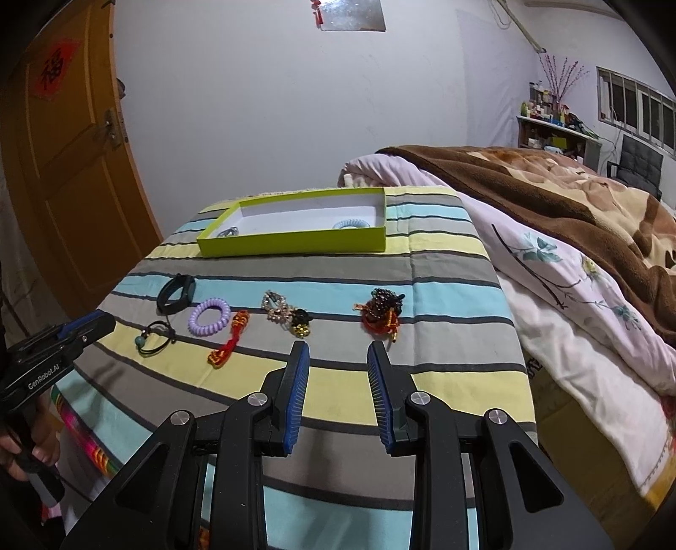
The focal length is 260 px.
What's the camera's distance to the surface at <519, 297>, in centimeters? 36.2
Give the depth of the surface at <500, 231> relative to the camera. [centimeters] 39.8
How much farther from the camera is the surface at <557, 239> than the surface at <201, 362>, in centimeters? 15.2
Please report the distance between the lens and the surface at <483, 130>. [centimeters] 147.9
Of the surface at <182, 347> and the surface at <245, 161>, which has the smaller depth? surface at <182, 347>
